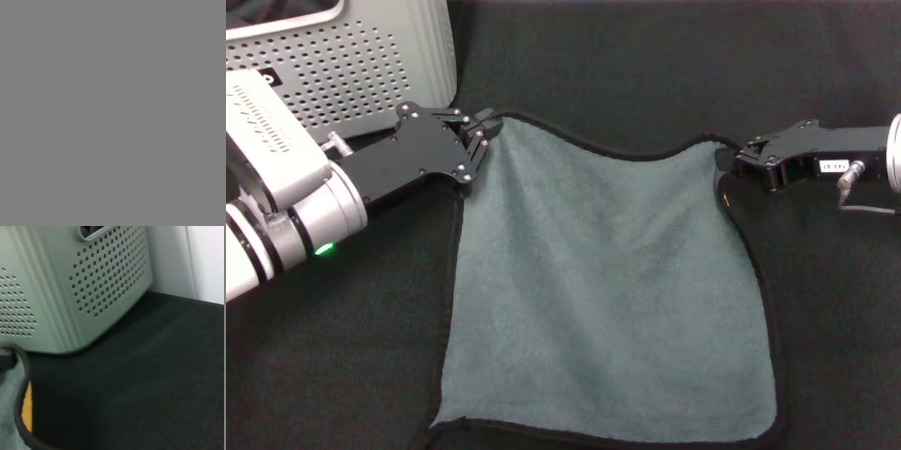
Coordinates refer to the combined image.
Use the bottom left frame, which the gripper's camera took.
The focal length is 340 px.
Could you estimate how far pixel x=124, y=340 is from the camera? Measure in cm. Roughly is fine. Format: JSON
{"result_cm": 43}

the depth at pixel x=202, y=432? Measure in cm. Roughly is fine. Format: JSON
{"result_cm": 28}

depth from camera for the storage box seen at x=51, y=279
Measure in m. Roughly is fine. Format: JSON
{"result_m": 0.37}

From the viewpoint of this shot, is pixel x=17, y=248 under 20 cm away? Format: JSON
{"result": false}

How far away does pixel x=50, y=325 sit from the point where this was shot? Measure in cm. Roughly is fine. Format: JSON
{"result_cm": 41}

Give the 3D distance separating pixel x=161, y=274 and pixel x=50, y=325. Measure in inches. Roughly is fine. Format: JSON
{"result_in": 9}

